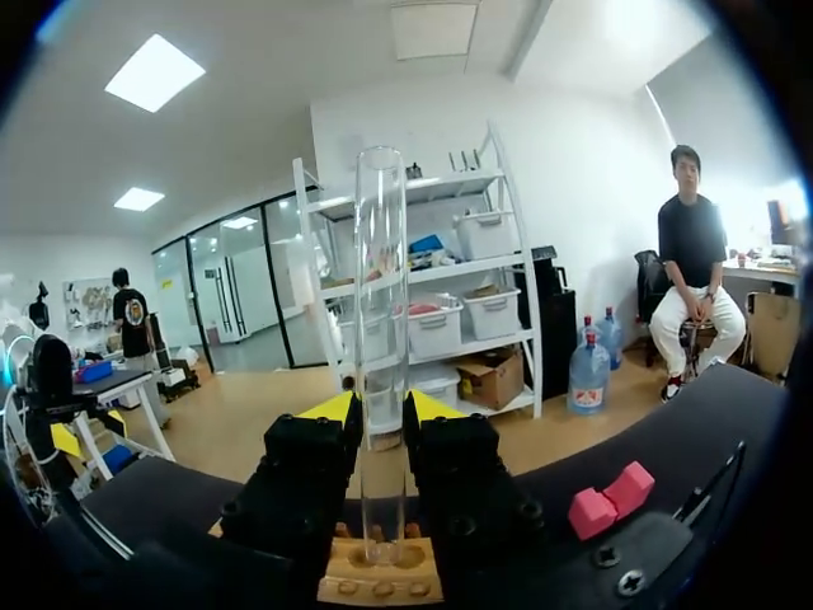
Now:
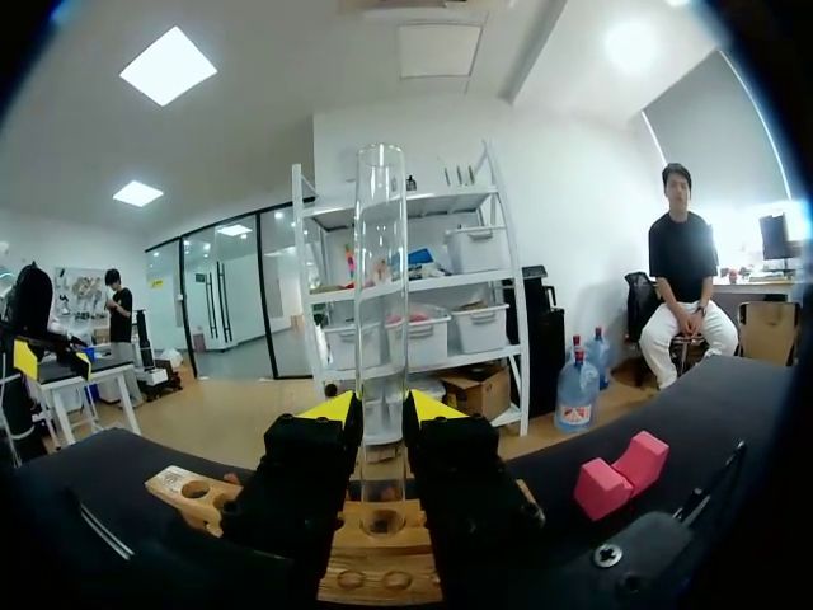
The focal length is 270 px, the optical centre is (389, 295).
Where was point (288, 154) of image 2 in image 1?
[288, 143]
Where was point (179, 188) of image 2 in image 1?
[180, 189]
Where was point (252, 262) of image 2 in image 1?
[260, 253]
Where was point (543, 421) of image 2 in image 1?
[556, 403]
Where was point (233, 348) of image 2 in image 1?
[247, 339]
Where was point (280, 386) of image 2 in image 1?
[296, 376]
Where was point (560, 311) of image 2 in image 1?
[571, 293]
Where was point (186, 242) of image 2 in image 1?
[192, 239]
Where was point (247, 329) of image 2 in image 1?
[260, 320]
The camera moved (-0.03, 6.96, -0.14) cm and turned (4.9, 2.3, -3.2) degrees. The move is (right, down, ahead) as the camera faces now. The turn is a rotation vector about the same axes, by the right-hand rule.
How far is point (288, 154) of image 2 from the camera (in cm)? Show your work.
In image 1: (288, 143)
Lens distortion: too large to triangulate
Depth: about 252.1 cm
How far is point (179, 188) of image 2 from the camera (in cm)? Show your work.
In image 1: (180, 189)
Lens distortion: too large to triangulate
Depth: about 258.8 cm
